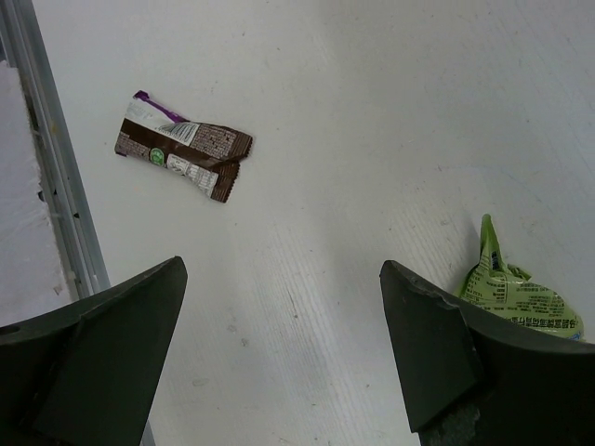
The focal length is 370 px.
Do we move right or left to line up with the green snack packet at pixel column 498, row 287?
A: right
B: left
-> A: right
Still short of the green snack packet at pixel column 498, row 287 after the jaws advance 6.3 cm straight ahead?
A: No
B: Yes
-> A: No
